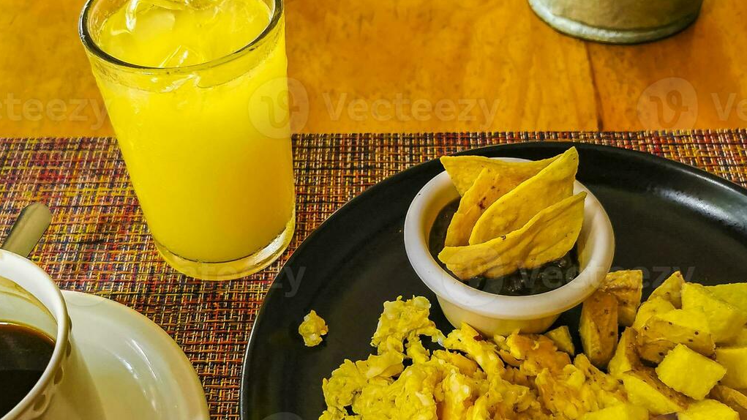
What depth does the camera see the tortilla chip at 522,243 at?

I'd say 360 millimetres.

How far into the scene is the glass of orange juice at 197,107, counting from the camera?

Roughly 363 millimetres from the viewpoint.

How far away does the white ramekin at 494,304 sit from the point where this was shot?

Looks like 359 millimetres.

